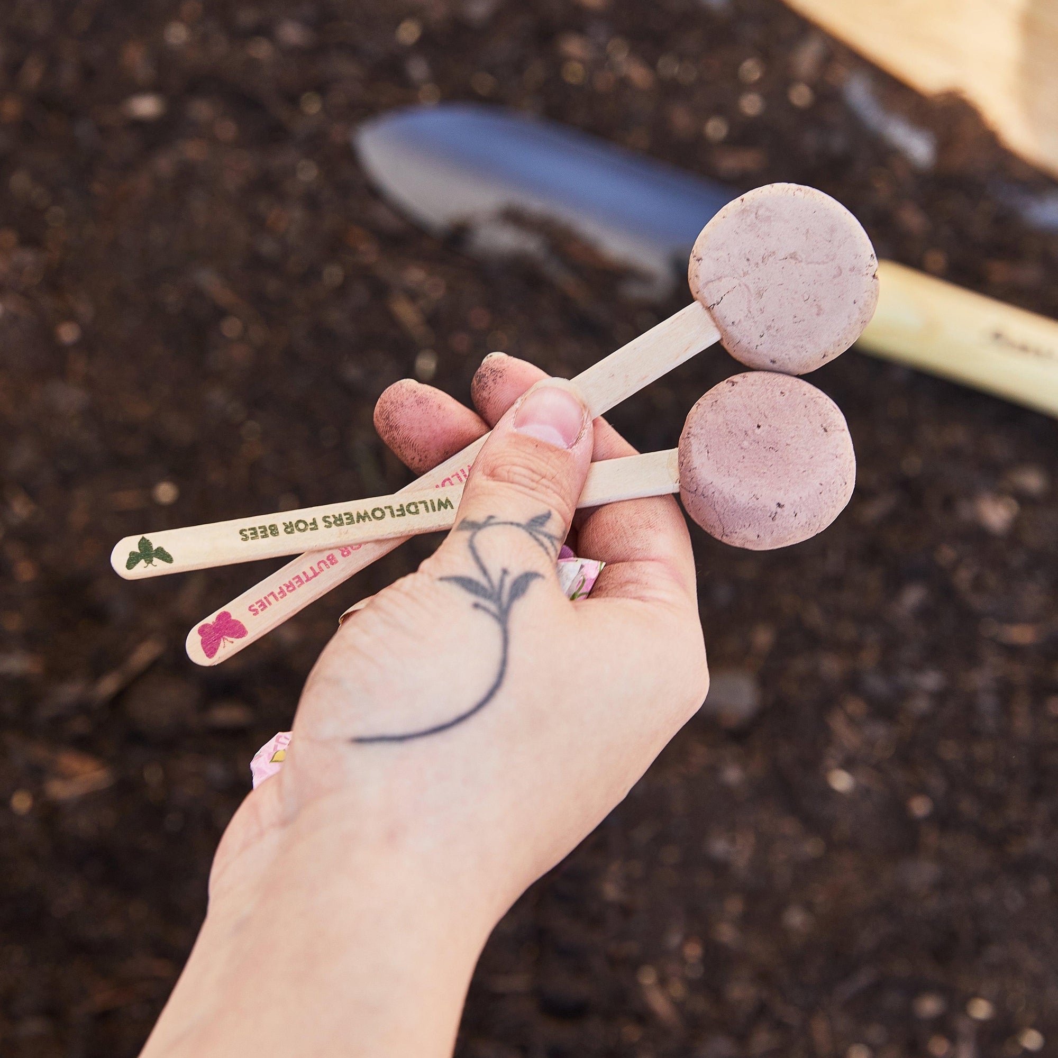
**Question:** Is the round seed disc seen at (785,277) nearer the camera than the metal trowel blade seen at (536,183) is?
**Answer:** Yes

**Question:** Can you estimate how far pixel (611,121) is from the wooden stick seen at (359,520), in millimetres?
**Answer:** The distance is about 190 millimetres.

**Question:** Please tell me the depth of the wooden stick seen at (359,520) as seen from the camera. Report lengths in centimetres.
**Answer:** About 23.5 centimetres from the camera.

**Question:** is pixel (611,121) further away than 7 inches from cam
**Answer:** Yes

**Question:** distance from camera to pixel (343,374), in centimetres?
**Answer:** Its depth is about 33.3 centimetres.

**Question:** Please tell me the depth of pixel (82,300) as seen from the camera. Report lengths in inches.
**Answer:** The depth is 13.2 inches.

